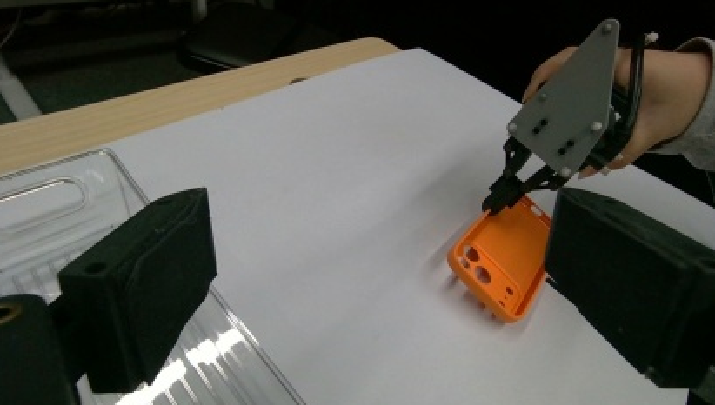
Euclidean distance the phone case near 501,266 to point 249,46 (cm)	88
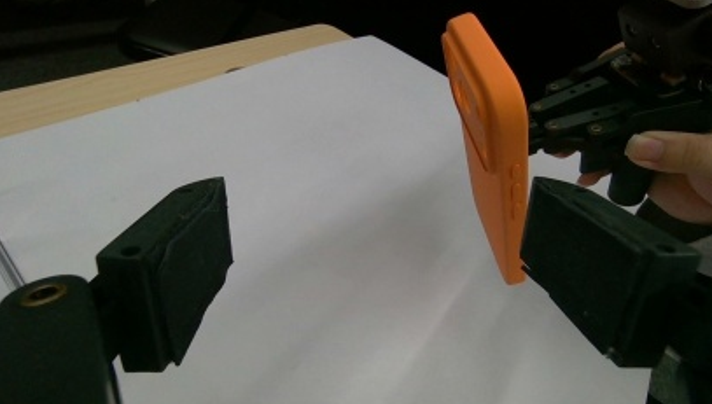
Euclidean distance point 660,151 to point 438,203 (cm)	19
